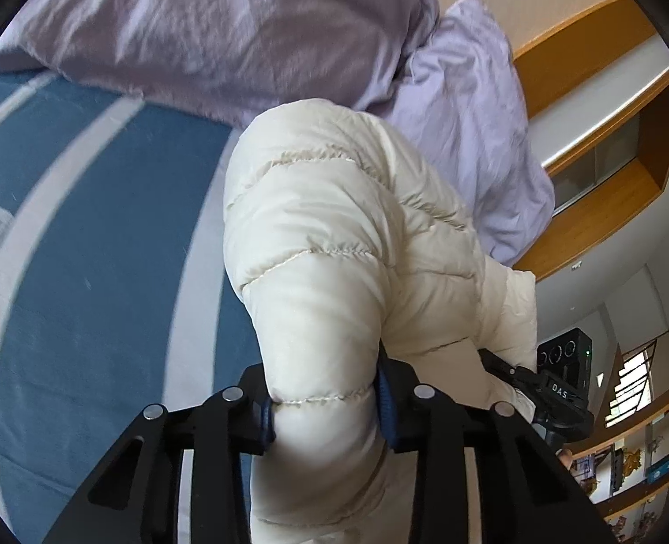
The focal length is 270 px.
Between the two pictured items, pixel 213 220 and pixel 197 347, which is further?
pixel 213 220

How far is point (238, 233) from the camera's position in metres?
0.110

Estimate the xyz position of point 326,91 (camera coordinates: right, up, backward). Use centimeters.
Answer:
(-0.8, 19.5, -24.7)

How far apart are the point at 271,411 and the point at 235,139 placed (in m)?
0.269

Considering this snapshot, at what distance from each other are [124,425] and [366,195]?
15.9 cm

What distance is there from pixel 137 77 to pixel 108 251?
184 millimetres

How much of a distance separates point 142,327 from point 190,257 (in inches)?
2.31

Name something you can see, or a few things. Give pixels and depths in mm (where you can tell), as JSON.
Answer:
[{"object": "crumpled lilac duvet", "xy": [225, 43]}, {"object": "cream quilted puffer jacket", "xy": [330, 259], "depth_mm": 96}]

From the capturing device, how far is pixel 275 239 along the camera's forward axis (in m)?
0.100

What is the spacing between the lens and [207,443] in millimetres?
53

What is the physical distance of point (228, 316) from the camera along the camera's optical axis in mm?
161

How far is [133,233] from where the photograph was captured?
0.136 meters

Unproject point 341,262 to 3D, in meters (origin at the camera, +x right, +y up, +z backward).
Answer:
(0.002, 0.004, -0.097)

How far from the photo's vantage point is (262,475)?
7.7cm

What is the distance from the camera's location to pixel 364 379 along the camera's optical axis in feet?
0.291

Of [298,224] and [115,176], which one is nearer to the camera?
[298,224]

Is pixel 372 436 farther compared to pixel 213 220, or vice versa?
pixel 213 220

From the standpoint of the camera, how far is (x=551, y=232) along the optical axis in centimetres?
121.5
